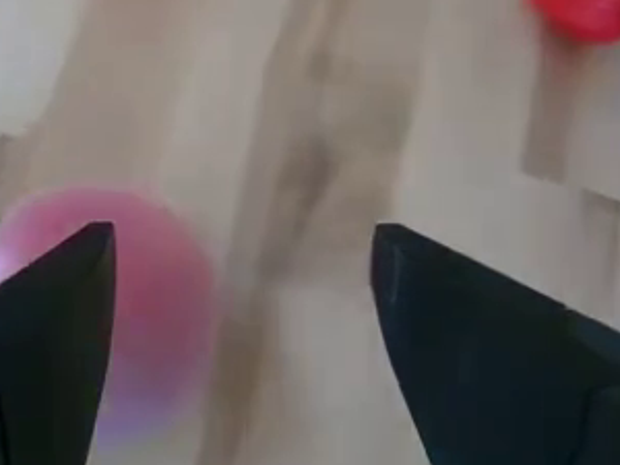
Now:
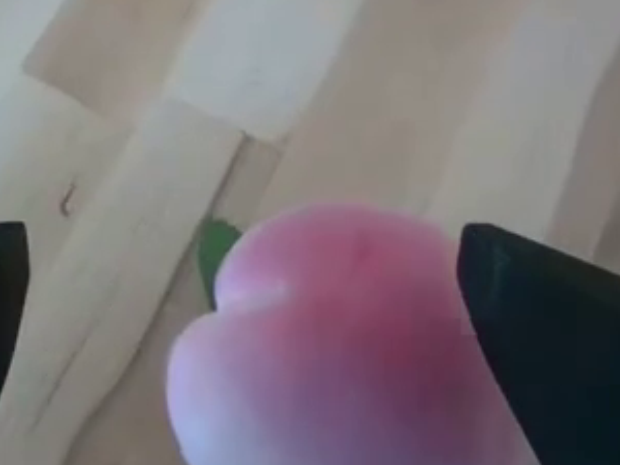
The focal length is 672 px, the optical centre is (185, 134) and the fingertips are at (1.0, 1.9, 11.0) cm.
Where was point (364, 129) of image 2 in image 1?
[97, 116]
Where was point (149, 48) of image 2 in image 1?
out of view
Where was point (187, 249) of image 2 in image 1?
out of view
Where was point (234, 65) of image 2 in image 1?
out of view
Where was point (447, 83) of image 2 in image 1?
[159, 70]
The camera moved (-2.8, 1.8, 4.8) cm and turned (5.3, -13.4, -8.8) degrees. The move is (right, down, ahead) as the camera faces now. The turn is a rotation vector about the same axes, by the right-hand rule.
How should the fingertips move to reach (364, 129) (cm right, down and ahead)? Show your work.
Same point in image 1: (97, 116)
Lens distortion: small
With the camera's turn undone = (97, 116) rotated by (-5.3, 13.4, 8.8) degrees = (253, 177)
Disparity in x = 253 - 364 = -111 px
Pixels from centre = 253 - 185 = 68 px
Depth = (focal length · move right - pixels from centre · move ahead) / disparity = (672 · (-2.8) - 68 · 4.8) / (-111) = (-1881.6 - 326.4) / (-111) = -2208 / (-111) = 19.9 cm
Right of the camera = (x - centre x) · depth / focal length = (364 - 185) · 19.9 / 672 = 5.3 cm
Down from the camera = (y - centre y) · depth / focal length = (129 - 134) · 19.9 / 672 = -0.1 cm
From the fingertips = (right, down, depth) - fingertips = (5.3, -0.1, 19.9) - (1.0, 1.9, 11.0) = (4.3, -2.0, 8.9) cm
Would the fingertips close on that exact spot? no
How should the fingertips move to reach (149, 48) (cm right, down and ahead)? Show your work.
Same point in image 1: out of view, so can't triangulate
Estimated depth ≈ 21.2 cm
Right of the camera = (x - centre x) · depth / focal length = (149 - 185) · 21.2 / 672 = -1.1 cm
Down from the camera = (y - centre y) · depth / focal length = (48 - 134) · 21.2 / 672 = -2.7 cm
From the fingertips = (right, down, depth) - fingertips = (-1.1, -2.7, 21.2) - (1.0, 1.9, 11.0) = (-2.1, -4.6, 10.2) cm
Would the fingertips close on that exact spot? no
